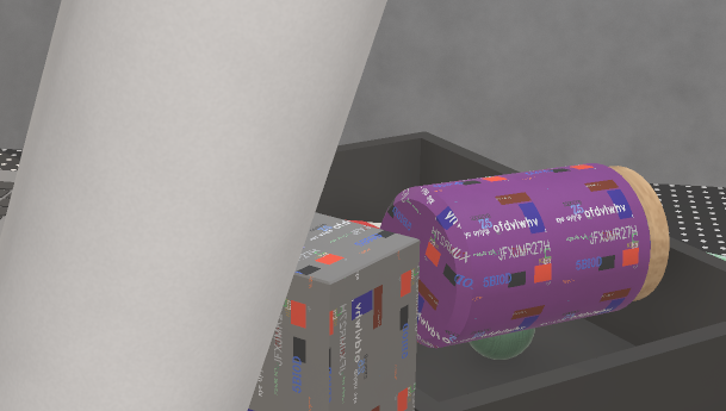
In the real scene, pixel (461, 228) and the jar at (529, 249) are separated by 1.7 in, point to point.
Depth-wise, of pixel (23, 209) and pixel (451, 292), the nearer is pixel (23, 209).
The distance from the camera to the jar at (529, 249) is 31.3 in.
